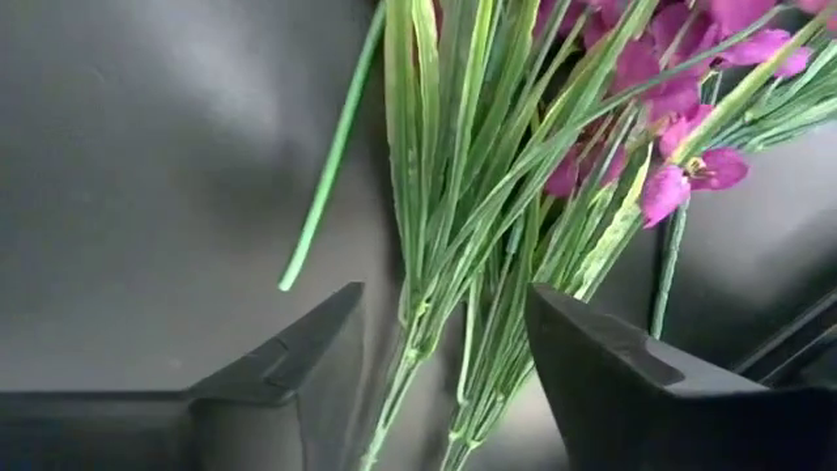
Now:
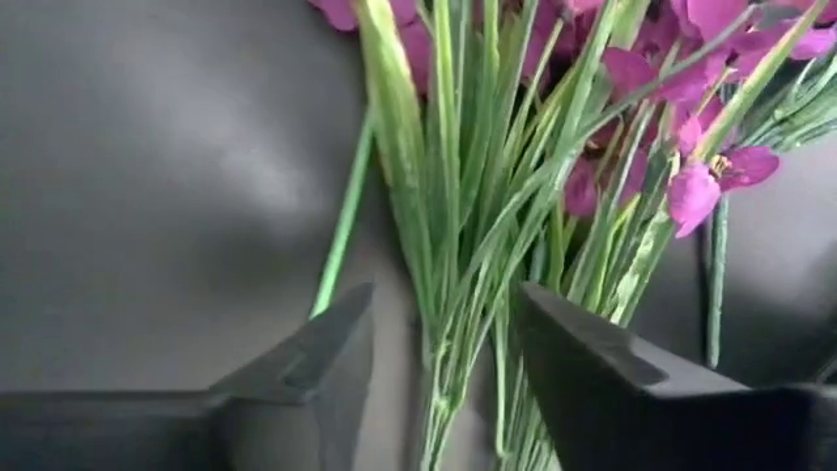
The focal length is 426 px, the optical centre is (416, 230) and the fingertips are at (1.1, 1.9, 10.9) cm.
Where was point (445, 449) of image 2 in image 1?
[407, 391]
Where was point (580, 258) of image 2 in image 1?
[552, 236]
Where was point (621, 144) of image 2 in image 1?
[608, 133]
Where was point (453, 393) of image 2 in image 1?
[423, 345]
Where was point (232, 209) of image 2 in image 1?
[225, 145]
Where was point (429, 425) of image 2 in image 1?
[397, 373]
